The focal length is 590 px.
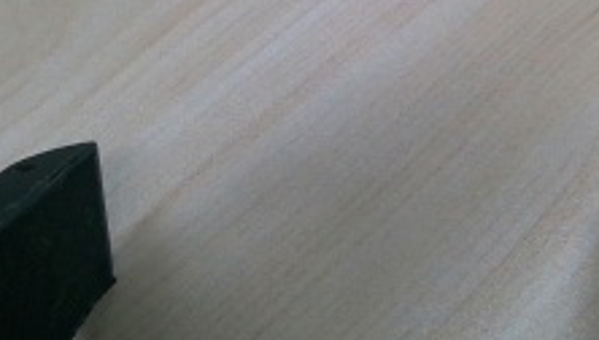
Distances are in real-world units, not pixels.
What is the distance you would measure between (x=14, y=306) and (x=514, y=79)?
0.091 m

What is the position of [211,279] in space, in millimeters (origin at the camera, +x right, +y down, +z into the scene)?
(-14, 18, 100)

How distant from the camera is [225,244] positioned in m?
0.102

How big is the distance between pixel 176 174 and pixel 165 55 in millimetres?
26

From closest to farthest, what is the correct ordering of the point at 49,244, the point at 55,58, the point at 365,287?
the point at 49,244
the point at 365,287
the point at 55,58

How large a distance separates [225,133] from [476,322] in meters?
0.055

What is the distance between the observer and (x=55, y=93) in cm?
11.5

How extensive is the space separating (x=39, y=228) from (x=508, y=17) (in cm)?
9.4

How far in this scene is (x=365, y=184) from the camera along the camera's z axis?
0.104m

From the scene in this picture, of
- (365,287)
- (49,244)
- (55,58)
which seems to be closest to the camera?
(49,244)

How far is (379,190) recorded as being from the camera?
0.104m

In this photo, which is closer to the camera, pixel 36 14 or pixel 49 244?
pixel 49 244

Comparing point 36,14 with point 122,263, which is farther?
point 36,14

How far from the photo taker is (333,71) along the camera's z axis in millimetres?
114

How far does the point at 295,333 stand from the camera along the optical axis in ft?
0.314

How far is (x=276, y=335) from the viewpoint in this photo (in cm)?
9.6

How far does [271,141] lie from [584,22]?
6.9 cm

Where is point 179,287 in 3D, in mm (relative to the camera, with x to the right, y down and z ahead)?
(-20, 19, 100)

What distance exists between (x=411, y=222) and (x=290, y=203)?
0.021 meters

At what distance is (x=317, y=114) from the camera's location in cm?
11.0

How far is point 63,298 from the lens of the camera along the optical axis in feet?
0.252

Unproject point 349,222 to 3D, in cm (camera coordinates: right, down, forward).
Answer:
(0.9, 0.9, 10.2)
